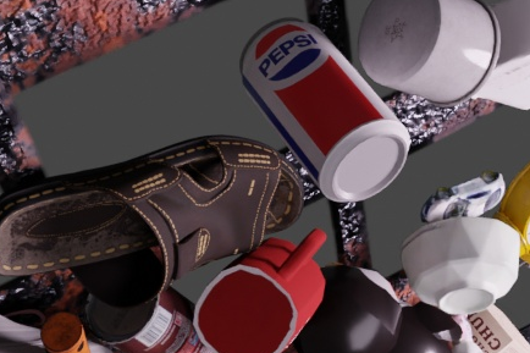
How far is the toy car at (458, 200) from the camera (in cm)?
106.1
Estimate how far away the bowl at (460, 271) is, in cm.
107.5
